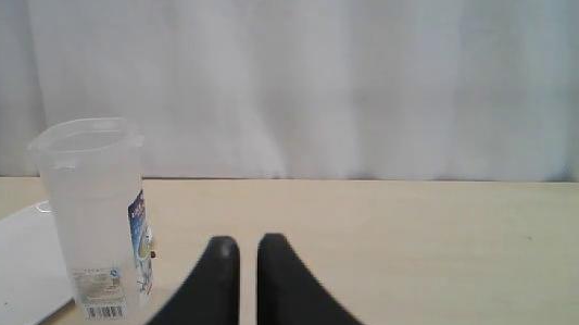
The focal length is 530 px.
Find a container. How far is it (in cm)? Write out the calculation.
Position in the image: (87, 157)
Edges: (59, 236), (144, 211)
Size in pixels = sqrt((144 - 59)**2 + (236 - 211)**2) = 89 px
True size ~ 6.8 cm
Distance from the camera = focal length * true size / size in pixels = 530 * 6.8 / 89 = 40.5 cm
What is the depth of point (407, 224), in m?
0.58
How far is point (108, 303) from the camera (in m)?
0.43
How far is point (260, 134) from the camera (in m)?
0.70
